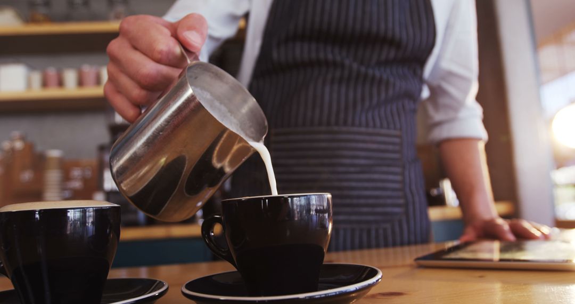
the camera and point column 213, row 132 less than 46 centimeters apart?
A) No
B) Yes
A
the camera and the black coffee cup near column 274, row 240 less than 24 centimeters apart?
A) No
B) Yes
A
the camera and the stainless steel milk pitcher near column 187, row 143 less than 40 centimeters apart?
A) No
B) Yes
A
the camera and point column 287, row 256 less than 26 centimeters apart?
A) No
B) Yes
A
